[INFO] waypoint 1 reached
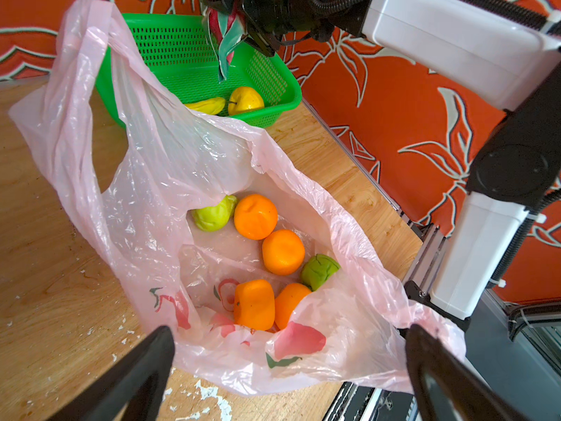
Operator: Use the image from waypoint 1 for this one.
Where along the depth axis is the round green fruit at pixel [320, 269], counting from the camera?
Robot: roughly 40.2 cm
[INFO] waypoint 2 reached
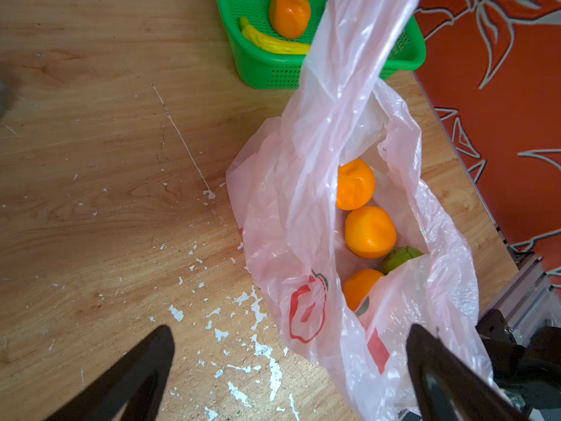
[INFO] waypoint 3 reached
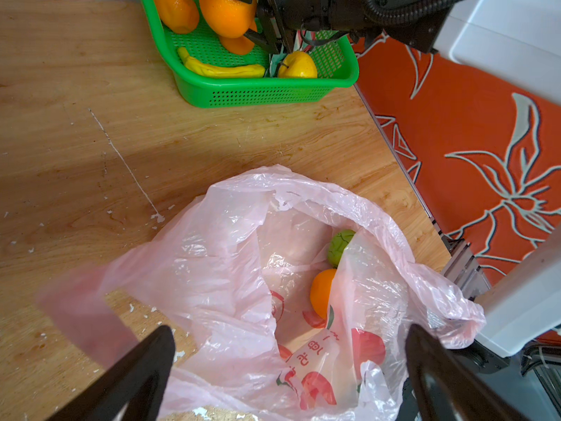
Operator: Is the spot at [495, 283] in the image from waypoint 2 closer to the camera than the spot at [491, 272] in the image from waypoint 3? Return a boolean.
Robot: true
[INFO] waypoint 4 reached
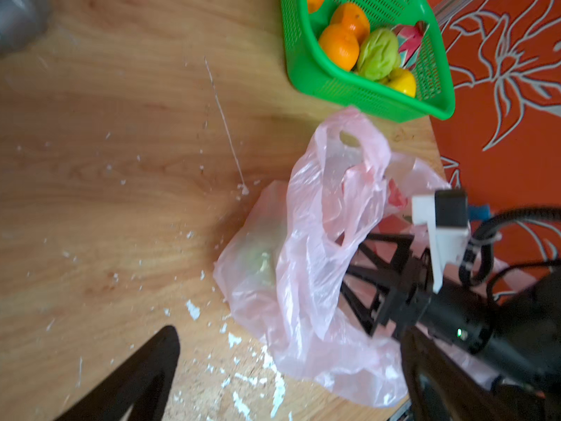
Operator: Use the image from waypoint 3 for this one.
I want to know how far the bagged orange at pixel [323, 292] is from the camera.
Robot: roughly 35.9 cm
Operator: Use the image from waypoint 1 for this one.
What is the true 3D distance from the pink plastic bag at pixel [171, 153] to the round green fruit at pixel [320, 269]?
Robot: roughly 28.0 cm
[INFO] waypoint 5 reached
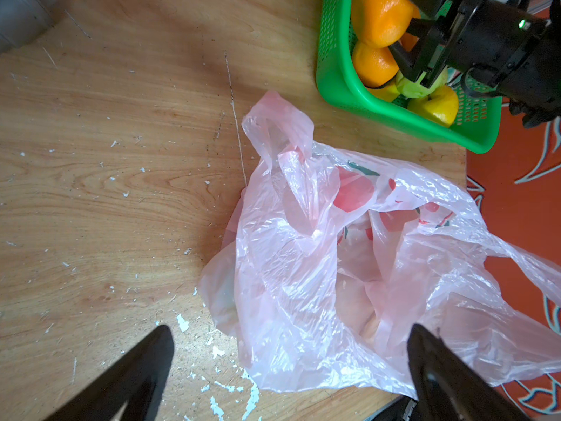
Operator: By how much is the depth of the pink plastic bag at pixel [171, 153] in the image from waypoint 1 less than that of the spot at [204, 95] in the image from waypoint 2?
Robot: 8.8 cm
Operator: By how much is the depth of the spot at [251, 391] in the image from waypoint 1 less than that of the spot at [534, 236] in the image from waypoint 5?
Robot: 35.2 cm
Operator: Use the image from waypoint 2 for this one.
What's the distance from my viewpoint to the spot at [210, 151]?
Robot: roughly 34.2 cm
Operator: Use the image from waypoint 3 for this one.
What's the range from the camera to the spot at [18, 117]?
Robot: roughly 29.7 cm
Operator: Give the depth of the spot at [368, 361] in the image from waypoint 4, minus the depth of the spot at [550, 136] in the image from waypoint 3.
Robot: -18.7 cm
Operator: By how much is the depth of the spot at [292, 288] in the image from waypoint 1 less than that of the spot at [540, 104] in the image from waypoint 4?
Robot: 11.0 cm
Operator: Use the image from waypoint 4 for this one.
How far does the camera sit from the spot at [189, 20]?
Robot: roughly 30.7 cm
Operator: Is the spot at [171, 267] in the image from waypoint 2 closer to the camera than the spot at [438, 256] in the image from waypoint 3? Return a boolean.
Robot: true
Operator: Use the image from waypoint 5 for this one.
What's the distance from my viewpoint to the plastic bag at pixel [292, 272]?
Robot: roughly 19.9 cm
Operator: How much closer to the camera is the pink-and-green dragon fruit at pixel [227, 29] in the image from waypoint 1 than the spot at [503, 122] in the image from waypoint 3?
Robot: 11.1 cm
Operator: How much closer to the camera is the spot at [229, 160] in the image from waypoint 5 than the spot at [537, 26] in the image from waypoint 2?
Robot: 14.1 cm
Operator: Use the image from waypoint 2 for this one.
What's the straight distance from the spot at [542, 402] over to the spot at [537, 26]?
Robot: roughly 59.2 cm
